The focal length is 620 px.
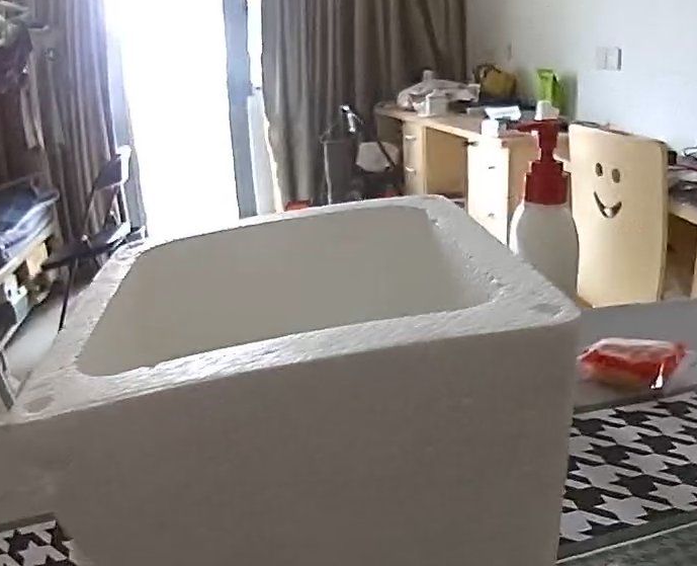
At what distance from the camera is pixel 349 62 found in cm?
358.6

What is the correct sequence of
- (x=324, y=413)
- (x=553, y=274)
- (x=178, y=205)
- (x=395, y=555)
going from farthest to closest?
(x=178, y=205) → (x=553, y=274) → (x=395, y=555) → (x=324, y=413)

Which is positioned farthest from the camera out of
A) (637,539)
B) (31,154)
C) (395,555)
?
(31,154)

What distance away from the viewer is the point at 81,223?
343.7cm

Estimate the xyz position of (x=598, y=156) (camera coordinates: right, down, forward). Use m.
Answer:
(0.500, -0.286, 1.226)

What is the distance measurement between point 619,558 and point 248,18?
3.818 m

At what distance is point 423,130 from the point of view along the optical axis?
8.725 feet

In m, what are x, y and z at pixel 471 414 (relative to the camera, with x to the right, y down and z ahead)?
(0.036, 0.038, 0.177)

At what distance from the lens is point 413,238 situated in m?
0.313

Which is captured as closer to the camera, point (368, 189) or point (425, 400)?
point (425, 400)

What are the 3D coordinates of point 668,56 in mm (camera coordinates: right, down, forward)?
(964, -814, 1783)

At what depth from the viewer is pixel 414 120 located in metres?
2.786

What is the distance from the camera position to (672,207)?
102.9 centimetres

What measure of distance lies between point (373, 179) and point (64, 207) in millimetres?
1794

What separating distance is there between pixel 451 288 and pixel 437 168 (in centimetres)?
247.7

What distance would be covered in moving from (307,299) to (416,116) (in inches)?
102.56

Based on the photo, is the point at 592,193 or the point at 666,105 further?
the point at 666,105

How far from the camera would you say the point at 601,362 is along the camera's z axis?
0.434 metres

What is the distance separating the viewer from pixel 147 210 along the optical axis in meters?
3.788

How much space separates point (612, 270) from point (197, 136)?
3020mm

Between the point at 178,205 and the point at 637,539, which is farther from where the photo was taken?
the point at 178,205

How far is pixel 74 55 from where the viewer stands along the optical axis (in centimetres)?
320.7

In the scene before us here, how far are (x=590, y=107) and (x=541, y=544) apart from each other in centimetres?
242.7
